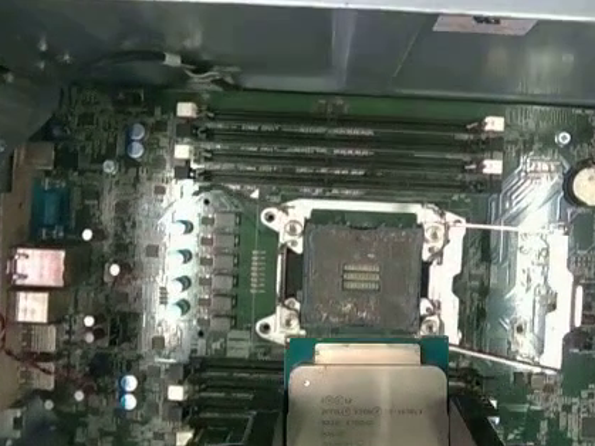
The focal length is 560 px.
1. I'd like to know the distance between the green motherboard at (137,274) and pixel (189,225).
37mm
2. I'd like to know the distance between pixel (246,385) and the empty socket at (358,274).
79mm
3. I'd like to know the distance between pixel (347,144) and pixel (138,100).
109mm
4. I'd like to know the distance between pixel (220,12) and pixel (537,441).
260mm
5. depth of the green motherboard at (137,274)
292mm
